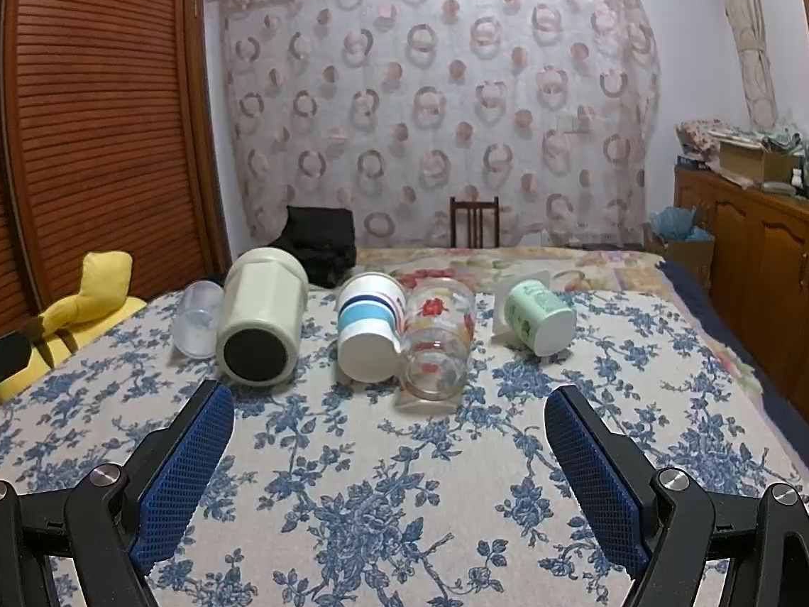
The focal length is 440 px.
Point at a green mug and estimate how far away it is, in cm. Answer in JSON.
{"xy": [541, 319], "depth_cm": 34.3}
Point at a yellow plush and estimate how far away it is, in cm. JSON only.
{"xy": [103, 290], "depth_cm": 68.9}
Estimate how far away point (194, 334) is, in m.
0.40
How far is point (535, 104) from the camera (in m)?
1.93
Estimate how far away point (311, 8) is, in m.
1.97
